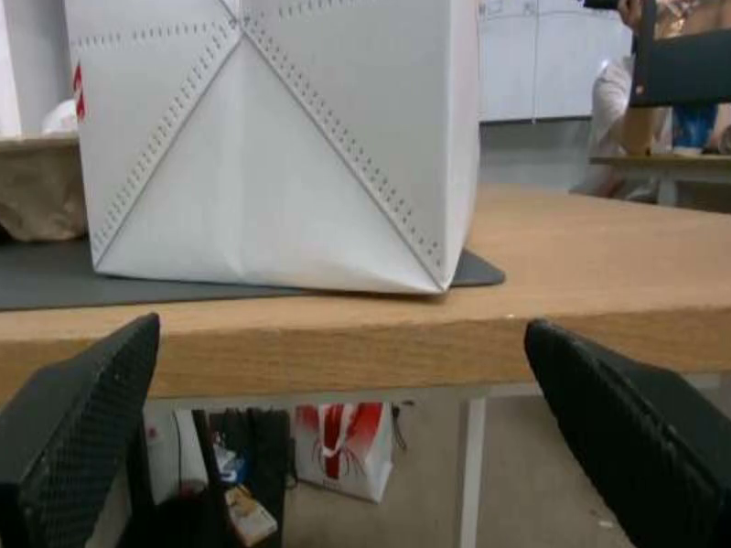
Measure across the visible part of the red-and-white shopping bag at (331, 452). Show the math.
Physical size ≈ 30.5 cm
Edge pixels: (295, 452), (391, 452)
Size in pixels = 391 - 295 = 96 px
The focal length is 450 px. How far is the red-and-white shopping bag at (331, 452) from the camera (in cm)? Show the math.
Distance = focal length * physical size / size in pixels = 450 * 30.5 / 96 = 143.0 cm
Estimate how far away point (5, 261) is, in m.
0.325
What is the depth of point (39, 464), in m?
0.070
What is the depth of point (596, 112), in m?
1.605
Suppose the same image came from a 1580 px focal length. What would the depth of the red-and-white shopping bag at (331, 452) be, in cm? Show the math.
Distance = focal length * physical size / size in pixels = 1580 * 30.5 / 96 = 502.0 cm
